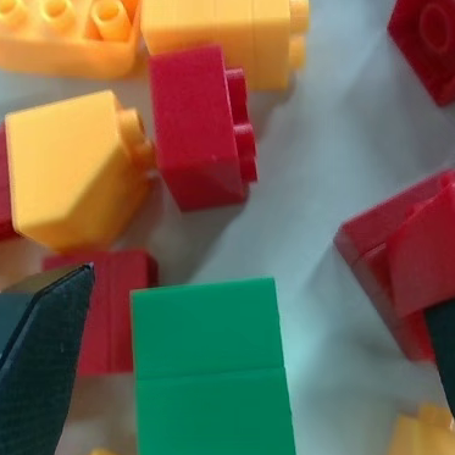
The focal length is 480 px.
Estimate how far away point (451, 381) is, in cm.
8.4
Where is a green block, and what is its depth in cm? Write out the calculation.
Position in the image: (214, 410)
Edges: (136, 394), (285, 380)
Size in pixels = sqrt((285 - 136)^2 + (394 - 380)^2) = 150 px
Physical size: about 3.0 cm
Depth = focal length * physical size / size in pixels = 480 * 3.0 / 150 = 9.6 cm
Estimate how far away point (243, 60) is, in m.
0.129
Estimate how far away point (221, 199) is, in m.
0.131
